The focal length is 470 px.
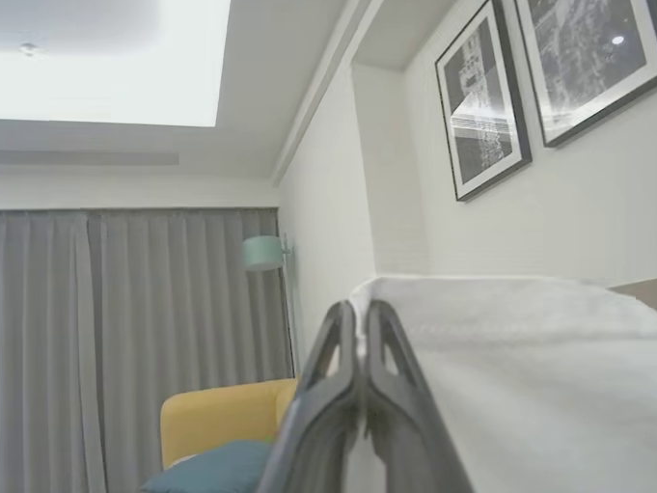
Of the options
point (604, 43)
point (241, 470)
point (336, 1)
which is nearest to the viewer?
point (604, 43)

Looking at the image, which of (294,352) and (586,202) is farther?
(294,352)

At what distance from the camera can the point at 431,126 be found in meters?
2.132

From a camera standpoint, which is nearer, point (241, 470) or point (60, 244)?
point (241, 470)

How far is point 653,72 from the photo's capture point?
1.067 meters

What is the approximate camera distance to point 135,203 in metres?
3.792

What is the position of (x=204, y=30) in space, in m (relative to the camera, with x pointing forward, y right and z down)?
(2.453, -0.618, -1.081)

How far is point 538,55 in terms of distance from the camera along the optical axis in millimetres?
1433

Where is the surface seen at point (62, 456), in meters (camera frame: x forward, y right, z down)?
(3.209, -1.818, 1.439)

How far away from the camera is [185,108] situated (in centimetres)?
309.8

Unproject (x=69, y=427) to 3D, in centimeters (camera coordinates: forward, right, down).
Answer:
(327.0, -178.8, 125.8)

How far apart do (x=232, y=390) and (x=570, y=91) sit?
95.00 inches

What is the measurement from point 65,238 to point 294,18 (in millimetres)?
2425

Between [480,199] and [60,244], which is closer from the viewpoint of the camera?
[480,199]

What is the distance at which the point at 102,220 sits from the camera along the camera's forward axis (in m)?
3.736

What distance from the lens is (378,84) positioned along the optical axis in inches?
91.52

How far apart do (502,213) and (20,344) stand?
10.918ft

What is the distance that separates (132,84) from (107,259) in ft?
4.656

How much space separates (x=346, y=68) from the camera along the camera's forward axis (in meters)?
2.348

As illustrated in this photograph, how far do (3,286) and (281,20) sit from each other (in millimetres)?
2692

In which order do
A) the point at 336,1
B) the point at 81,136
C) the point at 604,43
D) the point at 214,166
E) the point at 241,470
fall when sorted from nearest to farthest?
the point at 604,43, the point at 241,470, the point at 336,1, the point at 81,136, the point at 214,166

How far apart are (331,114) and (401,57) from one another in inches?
19.96

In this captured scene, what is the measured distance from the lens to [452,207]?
1.966 meters
